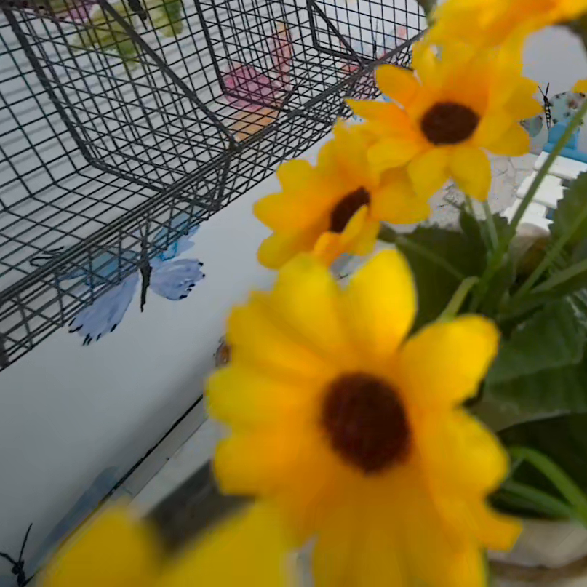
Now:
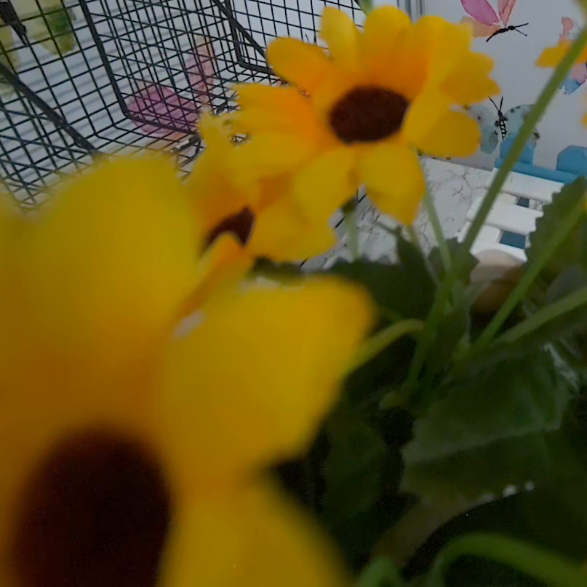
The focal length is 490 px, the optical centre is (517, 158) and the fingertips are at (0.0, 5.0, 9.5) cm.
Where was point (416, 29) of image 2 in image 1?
[481, 60]
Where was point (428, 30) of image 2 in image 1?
[490, 63]
